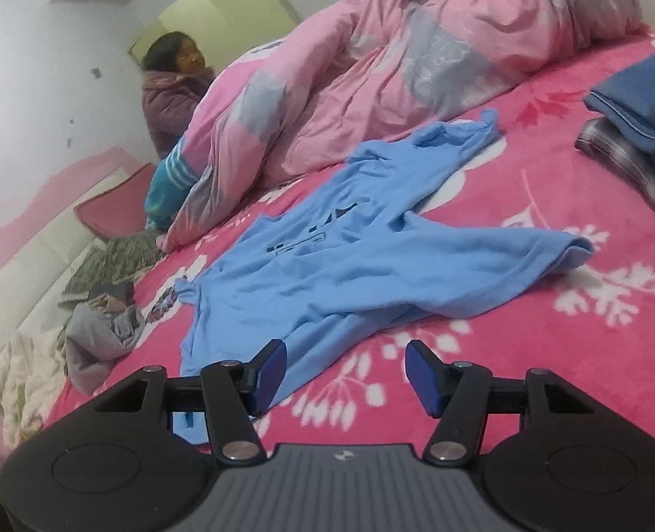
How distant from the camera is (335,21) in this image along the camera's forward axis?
73.3 cm

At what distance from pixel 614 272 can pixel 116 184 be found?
5.951 feet

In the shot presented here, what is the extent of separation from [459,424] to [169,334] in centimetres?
58.1

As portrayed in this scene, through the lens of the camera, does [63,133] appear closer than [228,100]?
No

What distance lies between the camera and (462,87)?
20.09 inches

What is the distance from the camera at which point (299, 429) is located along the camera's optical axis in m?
0.240

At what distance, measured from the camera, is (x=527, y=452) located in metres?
0.050

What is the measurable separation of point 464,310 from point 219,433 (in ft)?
0.645

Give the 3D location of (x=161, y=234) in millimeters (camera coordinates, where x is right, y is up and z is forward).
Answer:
(-583, 110, 1140)

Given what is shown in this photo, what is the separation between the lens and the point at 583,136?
260 millimetres

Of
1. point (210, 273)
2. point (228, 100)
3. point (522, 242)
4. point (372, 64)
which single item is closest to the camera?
point (522, 242)

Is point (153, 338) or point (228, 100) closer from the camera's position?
point (153, 338)

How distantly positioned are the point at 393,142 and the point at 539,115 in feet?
0.921

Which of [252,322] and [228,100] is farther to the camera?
[228,100]

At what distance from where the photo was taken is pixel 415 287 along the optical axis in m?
0.250

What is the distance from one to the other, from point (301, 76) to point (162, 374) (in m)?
0.799

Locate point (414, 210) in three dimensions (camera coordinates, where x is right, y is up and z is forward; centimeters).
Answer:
(9.9, 6.3, 39.1)

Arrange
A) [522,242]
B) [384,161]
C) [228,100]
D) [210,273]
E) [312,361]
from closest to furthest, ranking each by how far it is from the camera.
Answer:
[522,242] < [312,361] < [384,161] < [210,273] < [228,100]

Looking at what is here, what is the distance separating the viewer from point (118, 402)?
0.074m

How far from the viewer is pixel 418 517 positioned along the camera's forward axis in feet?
0.133

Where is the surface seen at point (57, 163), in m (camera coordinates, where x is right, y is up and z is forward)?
(-1.293, 0.486, 1.265)

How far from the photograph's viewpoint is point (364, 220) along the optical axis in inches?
16.50

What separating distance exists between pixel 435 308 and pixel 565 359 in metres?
0.097
